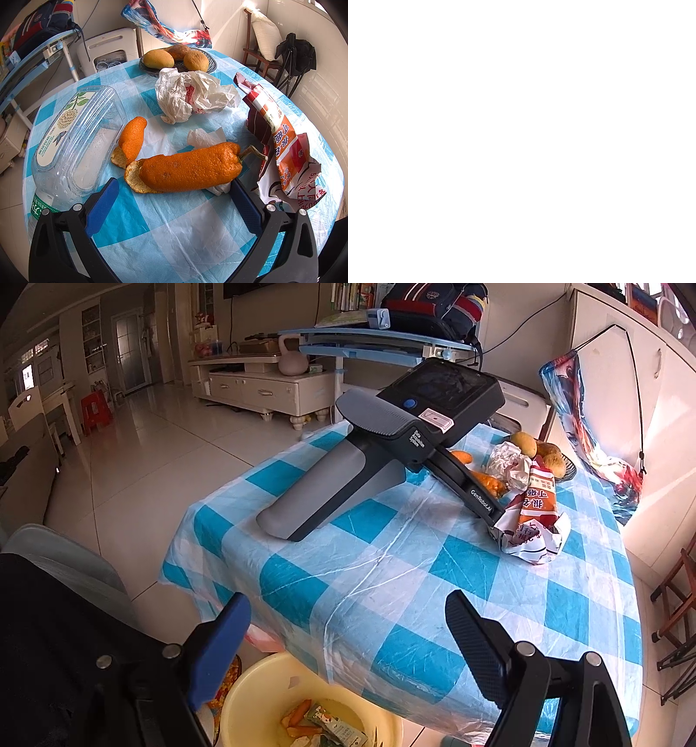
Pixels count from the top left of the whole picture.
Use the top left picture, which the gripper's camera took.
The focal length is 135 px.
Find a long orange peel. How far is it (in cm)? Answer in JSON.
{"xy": [189, 170], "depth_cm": 9.2}
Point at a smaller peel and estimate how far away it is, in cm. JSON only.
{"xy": [132, 137], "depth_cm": 11.8}
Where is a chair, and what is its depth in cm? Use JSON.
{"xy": [258, 55], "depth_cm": 76.0}
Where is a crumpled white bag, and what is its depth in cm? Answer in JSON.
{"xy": [191, 96], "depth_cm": 14.4}
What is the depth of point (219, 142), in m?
0.114
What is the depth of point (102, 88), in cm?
10.0
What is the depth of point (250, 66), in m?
1.003
